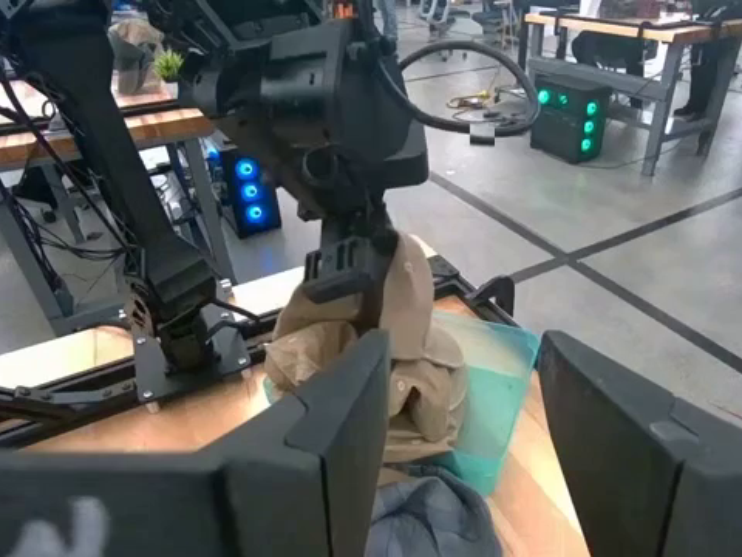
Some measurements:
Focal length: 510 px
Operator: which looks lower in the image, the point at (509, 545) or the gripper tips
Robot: the point at (509, 545)
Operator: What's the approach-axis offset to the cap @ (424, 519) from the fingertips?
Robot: about 23 cm
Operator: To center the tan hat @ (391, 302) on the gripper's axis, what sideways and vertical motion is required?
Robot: left 3 cm, then down 11 cm
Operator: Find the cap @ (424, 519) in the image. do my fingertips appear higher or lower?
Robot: higher
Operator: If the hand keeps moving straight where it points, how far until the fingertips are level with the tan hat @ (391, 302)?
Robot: about 27 cm
